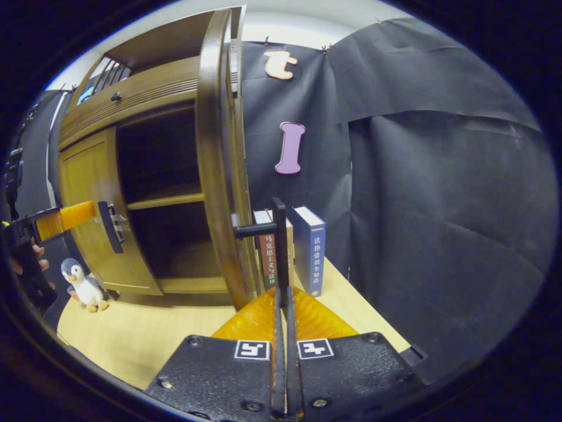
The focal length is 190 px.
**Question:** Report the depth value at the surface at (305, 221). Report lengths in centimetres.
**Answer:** The surface at (305, 221) lies at roughly 46.1 cm from the camera.

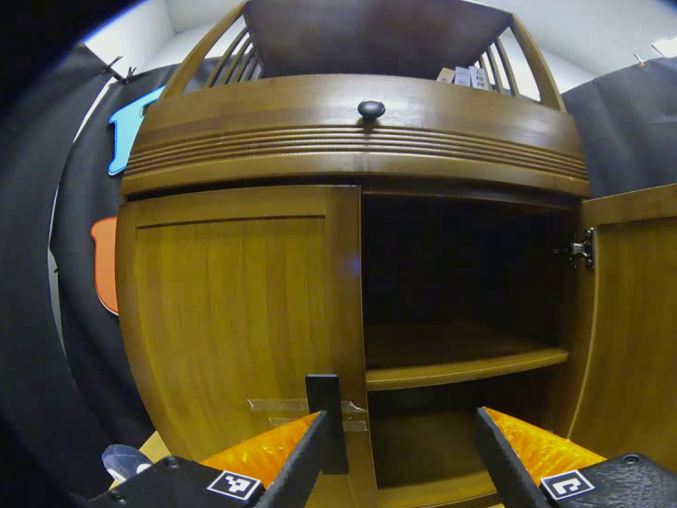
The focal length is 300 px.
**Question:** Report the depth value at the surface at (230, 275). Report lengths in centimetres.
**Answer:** The surface at (230, 275) lies at roughly 25.9 cm from the camera.

